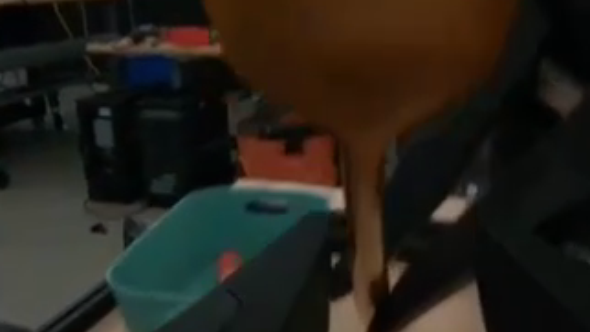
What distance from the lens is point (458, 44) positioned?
0.304 feet

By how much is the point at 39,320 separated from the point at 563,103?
89.78 inches

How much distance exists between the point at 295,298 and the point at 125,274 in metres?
0.431

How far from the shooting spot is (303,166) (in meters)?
2.686

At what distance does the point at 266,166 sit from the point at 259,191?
208.1cm

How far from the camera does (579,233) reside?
14.3 cm

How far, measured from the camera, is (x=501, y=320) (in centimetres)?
8.9

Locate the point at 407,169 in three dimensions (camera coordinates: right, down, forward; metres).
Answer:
(0.025, 0.001, 0.131)

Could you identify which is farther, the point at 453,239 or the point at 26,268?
the point at 26,268

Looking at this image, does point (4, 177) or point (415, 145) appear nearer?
point (415, 145)

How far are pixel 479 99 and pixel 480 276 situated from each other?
0.052 metres

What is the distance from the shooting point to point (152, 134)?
9.785ft

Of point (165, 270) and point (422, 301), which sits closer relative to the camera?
point (422, 301)

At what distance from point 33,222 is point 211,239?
8.569 feet

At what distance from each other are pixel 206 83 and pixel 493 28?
324.8cm

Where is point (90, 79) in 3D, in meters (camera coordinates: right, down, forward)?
(-1.303, -0.561, 3.962)

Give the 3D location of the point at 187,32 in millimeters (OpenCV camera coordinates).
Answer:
(-557, -710, 3186)

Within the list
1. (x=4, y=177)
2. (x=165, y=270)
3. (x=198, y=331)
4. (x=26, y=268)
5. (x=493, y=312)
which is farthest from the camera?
(x=4, y=177)

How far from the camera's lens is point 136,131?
3010mm

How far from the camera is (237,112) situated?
351.0 cm

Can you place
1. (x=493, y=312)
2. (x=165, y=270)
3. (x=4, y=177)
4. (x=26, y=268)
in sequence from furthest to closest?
(x=4, y=177) → (x=26, y=268) → (x=165, y=270) → (x=493, y=312)

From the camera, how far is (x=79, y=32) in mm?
3973

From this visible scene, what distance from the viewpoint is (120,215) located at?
300.8cm
